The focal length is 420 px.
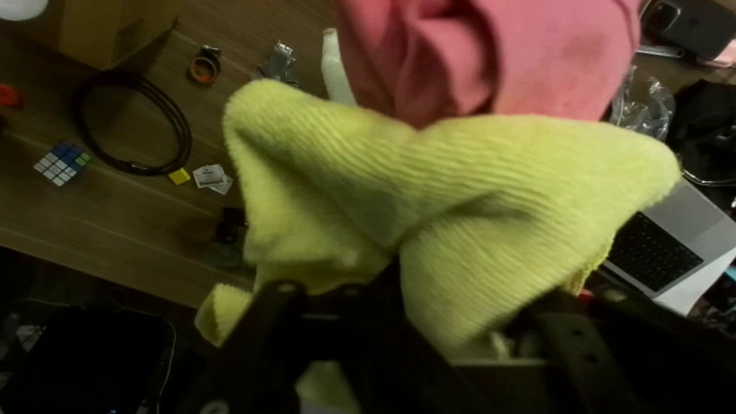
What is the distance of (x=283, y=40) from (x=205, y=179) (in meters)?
0.35

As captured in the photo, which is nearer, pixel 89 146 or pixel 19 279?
pixel 89 146

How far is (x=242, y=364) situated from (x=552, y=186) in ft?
0.26

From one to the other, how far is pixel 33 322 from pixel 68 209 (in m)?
1.85

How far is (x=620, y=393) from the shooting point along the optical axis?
0.246ft

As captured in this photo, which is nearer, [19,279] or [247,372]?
[247,372]

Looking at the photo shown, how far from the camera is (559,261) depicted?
0.10 meters

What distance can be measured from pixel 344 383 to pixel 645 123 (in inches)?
32.51

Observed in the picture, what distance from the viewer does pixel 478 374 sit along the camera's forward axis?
0.09 meters

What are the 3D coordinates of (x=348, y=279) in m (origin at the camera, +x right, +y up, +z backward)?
(-0.007, -0.023, -0.141)

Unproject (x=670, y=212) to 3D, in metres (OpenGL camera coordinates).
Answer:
(0.607, -0.006, -0.851)

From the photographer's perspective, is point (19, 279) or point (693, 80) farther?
point (19, 279)

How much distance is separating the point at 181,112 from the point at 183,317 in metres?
1.83

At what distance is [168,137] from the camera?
0.85 meters

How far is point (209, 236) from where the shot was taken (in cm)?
100.8

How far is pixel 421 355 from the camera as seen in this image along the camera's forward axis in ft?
0.29

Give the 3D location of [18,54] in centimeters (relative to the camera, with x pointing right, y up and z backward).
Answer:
(-62.0, 27.4, -74.6)

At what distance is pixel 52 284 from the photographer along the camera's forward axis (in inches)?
84.20

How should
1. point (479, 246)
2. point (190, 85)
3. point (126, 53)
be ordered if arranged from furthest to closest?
point (190, 85)
point (126, 53)
point (479, 246)

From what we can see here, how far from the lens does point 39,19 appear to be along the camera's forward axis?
45.4cm

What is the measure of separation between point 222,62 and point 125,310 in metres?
2.00

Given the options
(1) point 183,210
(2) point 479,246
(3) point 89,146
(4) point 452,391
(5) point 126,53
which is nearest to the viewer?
(4) point 452,391

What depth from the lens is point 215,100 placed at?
80.5 centimetres
